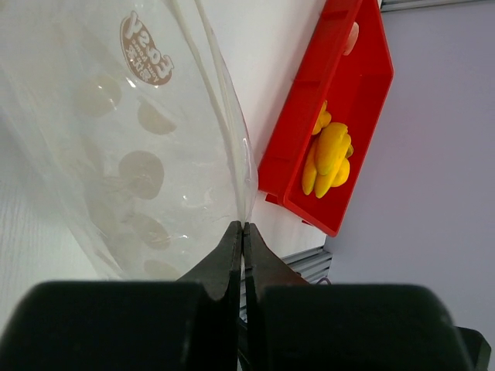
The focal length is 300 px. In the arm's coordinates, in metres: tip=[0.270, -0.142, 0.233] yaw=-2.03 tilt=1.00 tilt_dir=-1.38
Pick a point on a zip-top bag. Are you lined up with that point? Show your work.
Zip-top bag: pixel (131, 154)
Where the gripper would land, going straight down: (65, 158)
Error right in the picture ≈ 0.065 m
Error up in the picture ≈ -0.006 m
Picture right, in the arm's axes = (cos(yaw), sin(yaw)) = (cos(-2.03), sin(-2.03)) = (-0.443, -0.896)
Picture up, in the arm's axes = (-sin(yaw), cos(yaw)) = (0.896, -0.443)
Move = error right * picture right + error up * picture up = 0.065 * (-0.443, -0.896) + (-0.006) * (0.896, -0.443) = (-0.034, -0.056) m
Target = tip + move = (0.270, -0.142) + (-0.034, -0.056) = (0.236, -0.198) m
Length of the move = sqrt((-0.034)^2 + (-0.056)^2) = 0.066 m
Lined up (within 0.02 m)? 0.066 >= 0.02, so no
